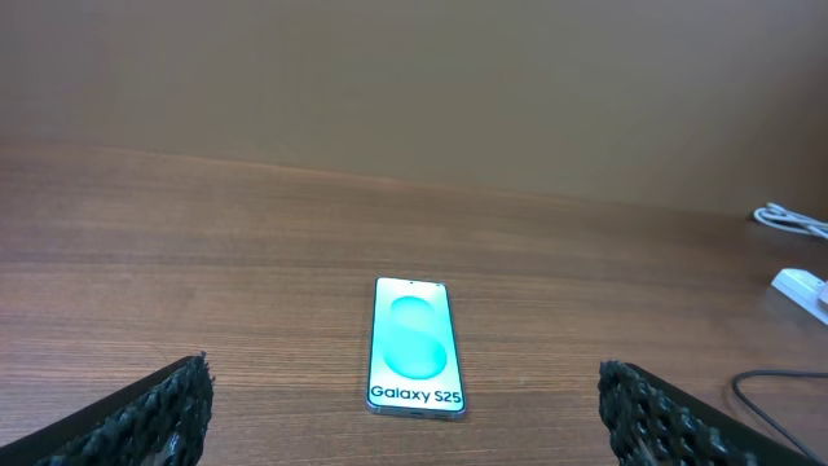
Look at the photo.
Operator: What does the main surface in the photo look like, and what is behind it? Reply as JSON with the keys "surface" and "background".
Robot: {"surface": "brown wood grain", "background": "plain greyish-beige wall or panel"}
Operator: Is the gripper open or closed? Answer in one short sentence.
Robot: The gripper is open, with its two fingers wide apart.
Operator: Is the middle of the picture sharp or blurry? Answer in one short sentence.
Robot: The middle of the picture is fairly sharp, with printed text that can be read clearly.
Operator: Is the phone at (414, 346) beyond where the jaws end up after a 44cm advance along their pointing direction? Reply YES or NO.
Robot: NO
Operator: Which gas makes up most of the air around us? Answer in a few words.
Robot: Nitrogen
